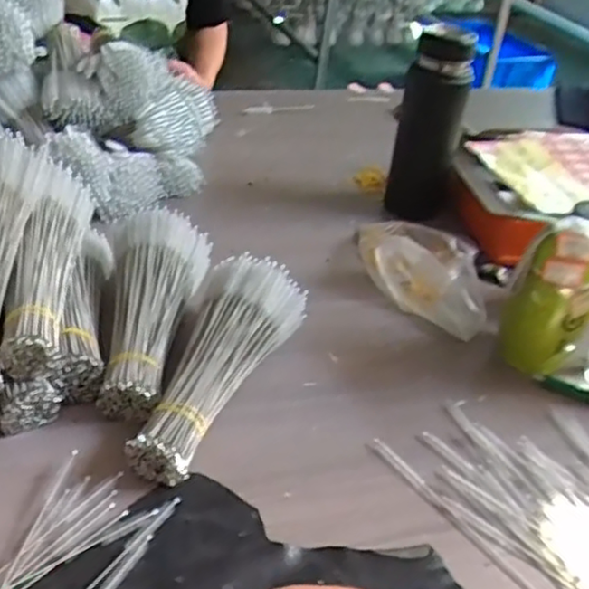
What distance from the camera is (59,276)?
0.617 metres

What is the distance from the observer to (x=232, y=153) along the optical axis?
105.7cm

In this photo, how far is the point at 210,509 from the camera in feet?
1.701

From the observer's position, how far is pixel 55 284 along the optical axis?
60.5 centimetres

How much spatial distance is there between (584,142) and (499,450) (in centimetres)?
54.3

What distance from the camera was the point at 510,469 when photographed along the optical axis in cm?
57.9

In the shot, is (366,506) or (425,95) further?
(425,95)

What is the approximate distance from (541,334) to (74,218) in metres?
0.473

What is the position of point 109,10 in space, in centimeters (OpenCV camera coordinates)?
(-32.7, -50.3, 119.8)

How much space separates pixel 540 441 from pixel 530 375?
9.6 centimetres

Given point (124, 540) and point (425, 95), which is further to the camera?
point (425, 95)

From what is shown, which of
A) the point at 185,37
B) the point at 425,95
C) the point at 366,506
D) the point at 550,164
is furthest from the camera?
the point at 185,37

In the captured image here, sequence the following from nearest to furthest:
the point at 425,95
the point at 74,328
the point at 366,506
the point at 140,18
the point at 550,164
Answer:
the point at 366,506 → the point at 74,328 → the point at 425,95 → the point at 550,164 → the point at 140,18

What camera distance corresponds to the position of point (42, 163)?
0.641m

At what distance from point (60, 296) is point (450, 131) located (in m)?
0.522

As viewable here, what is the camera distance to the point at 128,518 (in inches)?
19.71

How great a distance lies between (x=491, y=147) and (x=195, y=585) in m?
0.703

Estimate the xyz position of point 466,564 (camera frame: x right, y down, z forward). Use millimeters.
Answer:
(131, 205, 516)

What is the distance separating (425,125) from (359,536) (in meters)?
0.541

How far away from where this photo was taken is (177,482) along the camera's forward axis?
526mm

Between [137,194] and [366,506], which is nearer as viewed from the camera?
[366,506]

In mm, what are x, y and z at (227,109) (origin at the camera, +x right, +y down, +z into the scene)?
(-114, -314, 1148)

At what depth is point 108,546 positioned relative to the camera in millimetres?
481
